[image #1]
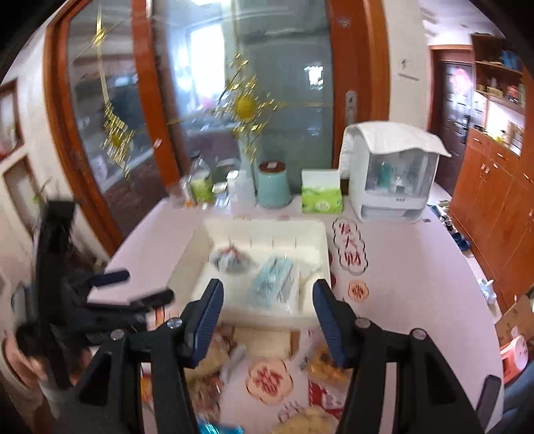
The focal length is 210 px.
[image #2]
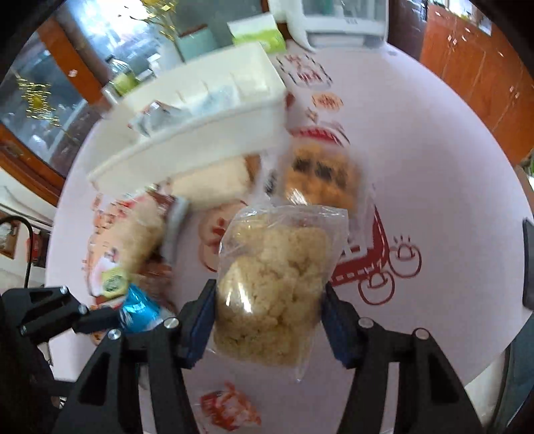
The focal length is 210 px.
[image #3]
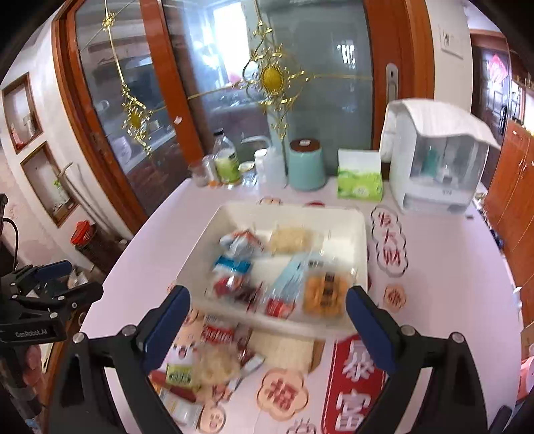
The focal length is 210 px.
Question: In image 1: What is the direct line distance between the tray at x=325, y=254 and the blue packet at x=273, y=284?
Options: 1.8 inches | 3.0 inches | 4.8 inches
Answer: 4.8 inches

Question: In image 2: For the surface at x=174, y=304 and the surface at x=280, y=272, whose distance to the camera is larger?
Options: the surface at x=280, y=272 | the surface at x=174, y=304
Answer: the surface at x=174, y=304

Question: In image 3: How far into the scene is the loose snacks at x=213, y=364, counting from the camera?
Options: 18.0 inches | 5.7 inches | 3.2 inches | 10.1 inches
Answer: 10.1 inches

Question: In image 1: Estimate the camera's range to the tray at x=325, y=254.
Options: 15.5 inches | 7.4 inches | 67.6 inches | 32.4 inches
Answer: 15.5 inches

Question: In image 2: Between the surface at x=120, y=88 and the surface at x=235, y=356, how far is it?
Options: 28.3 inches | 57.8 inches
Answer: 28.3 inches

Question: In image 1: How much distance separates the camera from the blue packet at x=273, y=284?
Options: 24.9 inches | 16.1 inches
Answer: 16.1 inches

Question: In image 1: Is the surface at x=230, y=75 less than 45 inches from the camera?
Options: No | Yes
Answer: Yes

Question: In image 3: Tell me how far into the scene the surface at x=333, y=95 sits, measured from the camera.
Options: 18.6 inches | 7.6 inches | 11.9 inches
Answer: 18.6 inches

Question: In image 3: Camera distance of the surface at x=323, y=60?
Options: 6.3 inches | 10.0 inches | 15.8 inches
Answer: 15.8 inches

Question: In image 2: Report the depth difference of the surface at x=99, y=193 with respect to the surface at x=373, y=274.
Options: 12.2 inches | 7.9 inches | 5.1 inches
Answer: 5.1 inches

